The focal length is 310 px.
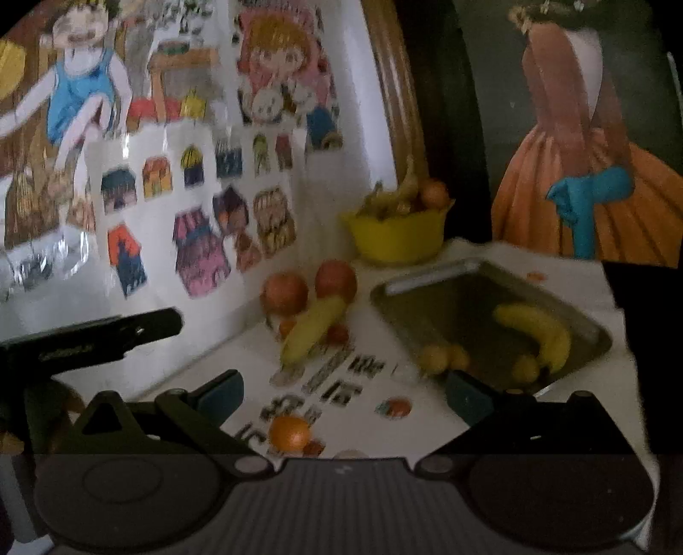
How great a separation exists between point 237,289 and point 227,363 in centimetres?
11.1

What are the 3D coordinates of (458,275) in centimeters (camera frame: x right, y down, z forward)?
(18.4, -3.4, 48.6)

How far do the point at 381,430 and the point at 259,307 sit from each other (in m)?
0.29

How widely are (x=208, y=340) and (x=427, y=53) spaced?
840mm

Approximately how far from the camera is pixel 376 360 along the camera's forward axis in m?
0.33

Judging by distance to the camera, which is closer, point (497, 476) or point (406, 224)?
point (497, 476)

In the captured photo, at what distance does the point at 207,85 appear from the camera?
338 millimetres

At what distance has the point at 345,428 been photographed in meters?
0.25

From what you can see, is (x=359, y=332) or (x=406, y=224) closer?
(x=359, y=332)

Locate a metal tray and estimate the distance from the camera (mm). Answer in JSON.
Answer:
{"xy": [591, 325], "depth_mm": 269}

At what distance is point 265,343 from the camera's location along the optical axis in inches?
15.74

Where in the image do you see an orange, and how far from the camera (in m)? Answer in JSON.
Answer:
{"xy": [290, 433], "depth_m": 0.223}

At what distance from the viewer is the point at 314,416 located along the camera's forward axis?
0.27m

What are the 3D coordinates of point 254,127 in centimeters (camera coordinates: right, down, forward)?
(-13.6, -25.5, 41.7)

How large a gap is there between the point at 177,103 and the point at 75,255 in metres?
0.23

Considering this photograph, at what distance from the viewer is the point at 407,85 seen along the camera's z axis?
54.7 cm

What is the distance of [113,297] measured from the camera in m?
0.29

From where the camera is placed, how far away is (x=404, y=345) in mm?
346

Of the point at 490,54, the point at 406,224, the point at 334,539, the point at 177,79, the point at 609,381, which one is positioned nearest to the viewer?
the point at 334,539

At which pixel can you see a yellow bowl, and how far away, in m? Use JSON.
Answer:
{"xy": [397, 239], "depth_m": 0.522}
